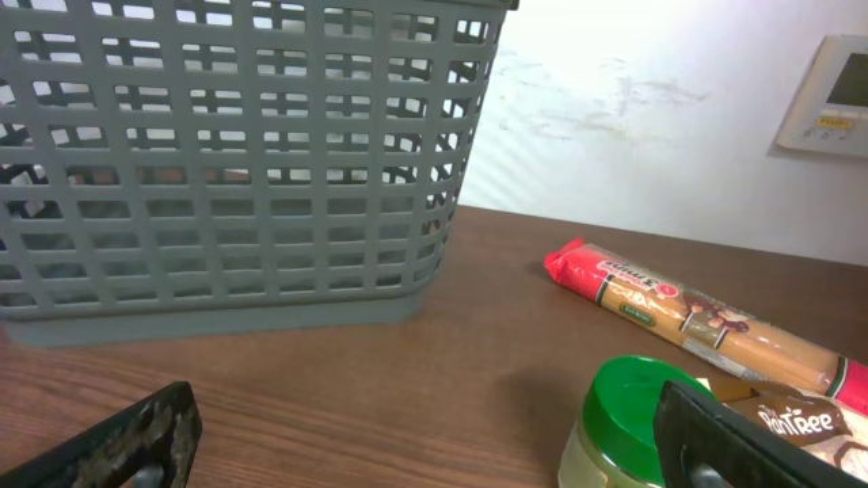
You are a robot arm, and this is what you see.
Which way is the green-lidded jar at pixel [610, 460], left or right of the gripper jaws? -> right
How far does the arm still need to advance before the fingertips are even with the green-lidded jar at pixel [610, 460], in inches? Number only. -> 3.1
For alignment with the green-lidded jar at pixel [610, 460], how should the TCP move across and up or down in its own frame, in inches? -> right 3.5 and down 4.5
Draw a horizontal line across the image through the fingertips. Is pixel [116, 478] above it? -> no
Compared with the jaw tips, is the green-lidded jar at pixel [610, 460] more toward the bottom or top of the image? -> bottom
